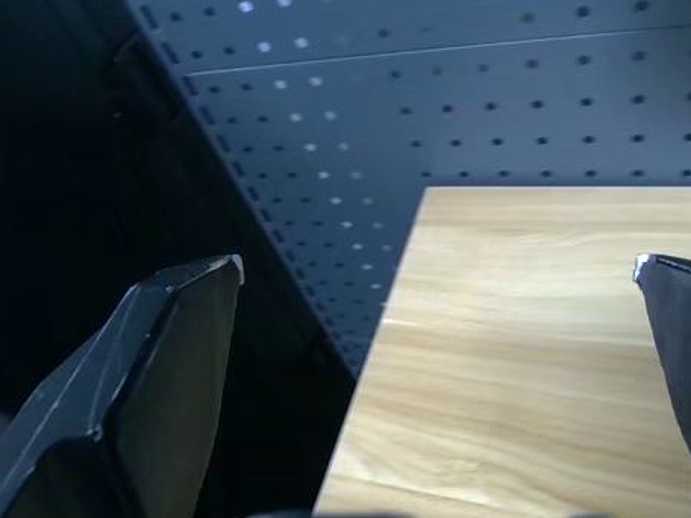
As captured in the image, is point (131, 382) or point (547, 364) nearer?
point (131, 382)

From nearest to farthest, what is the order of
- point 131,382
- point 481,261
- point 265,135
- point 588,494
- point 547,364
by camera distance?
point 131,382 → point 588,494 → point 547,364 → point 481,261 → point 265,135

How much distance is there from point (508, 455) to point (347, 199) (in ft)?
0.79

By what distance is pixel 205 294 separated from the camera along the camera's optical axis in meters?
0.09

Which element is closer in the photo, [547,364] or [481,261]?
[547,364]

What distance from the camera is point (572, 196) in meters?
0.34

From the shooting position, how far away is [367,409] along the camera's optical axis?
30.6 cm

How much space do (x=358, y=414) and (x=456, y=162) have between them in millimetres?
168

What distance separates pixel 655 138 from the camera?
301 millimetres

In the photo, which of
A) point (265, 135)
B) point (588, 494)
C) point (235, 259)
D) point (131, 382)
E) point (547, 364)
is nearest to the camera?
point (131, 382)

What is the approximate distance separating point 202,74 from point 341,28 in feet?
0.40

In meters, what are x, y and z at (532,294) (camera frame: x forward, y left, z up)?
(0.311, -0.098, -0.019)

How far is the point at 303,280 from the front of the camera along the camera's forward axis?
581mm

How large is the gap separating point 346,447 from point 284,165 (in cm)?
22.7

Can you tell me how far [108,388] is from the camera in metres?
0.07

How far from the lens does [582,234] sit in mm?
323

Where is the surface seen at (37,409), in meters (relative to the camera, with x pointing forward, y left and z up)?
(0.067, 0.033, -0.016)

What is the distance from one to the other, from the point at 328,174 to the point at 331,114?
0.06 metres

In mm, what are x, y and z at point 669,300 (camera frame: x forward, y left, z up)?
(93, -52, -7)

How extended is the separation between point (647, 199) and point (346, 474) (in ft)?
0.71

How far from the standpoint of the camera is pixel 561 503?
24.0cm

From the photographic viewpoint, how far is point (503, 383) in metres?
0.28

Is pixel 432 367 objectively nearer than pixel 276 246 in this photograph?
Yes
